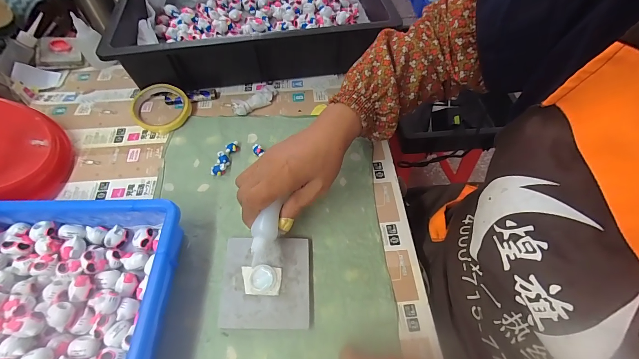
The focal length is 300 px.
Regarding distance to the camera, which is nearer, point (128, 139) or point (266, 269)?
point (266, 269)

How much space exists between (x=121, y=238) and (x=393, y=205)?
1.110 ft

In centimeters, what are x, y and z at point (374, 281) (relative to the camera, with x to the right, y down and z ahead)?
(6.4, 11.8, 34.3)

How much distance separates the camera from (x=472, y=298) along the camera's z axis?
0.299 m

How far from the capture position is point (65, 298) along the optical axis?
303mm

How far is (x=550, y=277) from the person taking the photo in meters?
0.214

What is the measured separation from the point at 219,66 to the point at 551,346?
500 mm

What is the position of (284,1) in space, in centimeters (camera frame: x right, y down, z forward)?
(-7.3, -36.7, 61.3)

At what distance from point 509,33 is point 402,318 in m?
0.298

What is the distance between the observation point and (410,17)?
73.33 inches

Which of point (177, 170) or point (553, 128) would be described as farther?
point (177, 170)

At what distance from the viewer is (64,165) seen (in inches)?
16.20

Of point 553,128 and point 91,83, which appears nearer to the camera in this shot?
point 553,128

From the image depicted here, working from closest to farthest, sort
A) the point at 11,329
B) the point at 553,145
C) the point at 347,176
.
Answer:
the point at 553,145 < the point at 11,329 < the point at 347,176

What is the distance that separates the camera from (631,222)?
0.185 meters

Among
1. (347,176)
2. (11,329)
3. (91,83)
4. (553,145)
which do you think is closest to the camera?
(553,145)

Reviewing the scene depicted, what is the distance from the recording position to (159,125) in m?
0.445

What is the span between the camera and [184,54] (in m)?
0.429

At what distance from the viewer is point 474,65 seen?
1.087 feet

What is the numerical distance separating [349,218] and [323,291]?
96 mm

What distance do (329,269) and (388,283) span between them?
0.069 m

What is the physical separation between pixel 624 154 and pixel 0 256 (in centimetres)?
55.9

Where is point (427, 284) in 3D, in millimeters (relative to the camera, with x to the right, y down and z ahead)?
(126, 123, 347)
